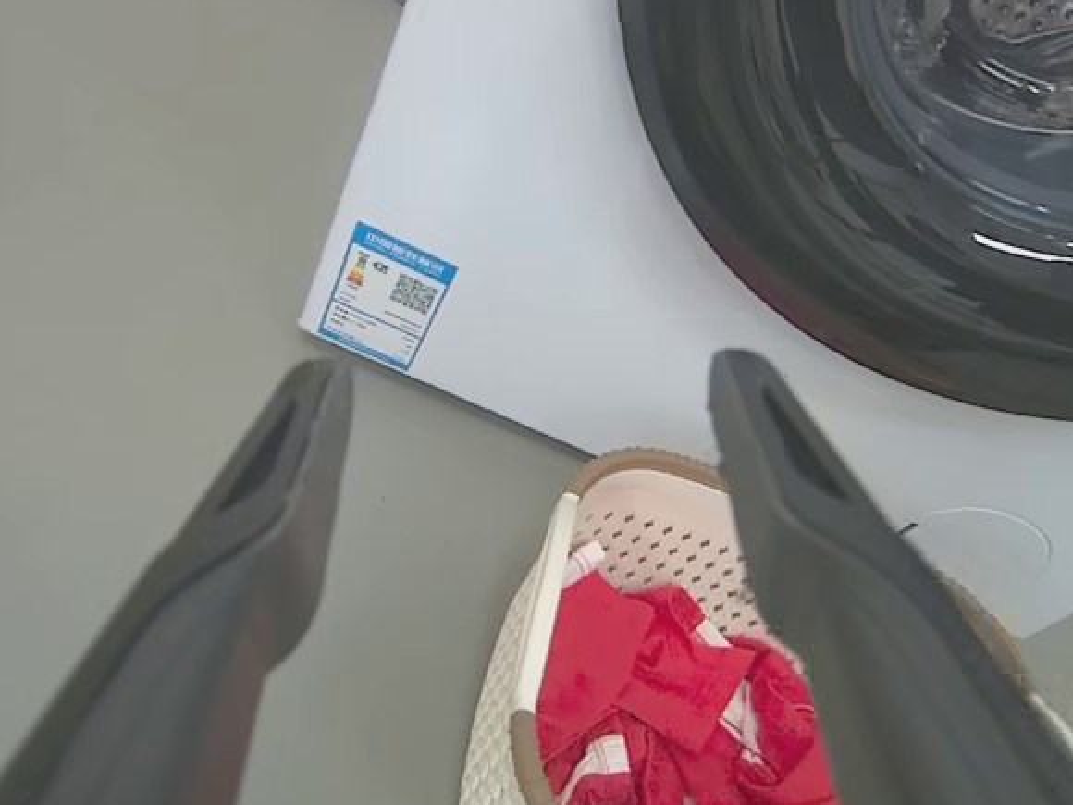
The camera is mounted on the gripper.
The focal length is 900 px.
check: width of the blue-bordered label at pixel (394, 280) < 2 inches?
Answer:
No
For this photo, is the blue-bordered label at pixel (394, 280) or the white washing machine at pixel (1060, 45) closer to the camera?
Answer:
The white washing machine
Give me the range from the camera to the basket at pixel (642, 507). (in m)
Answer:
0.502 meters
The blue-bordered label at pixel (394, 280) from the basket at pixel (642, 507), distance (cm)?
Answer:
21.8 centimeters
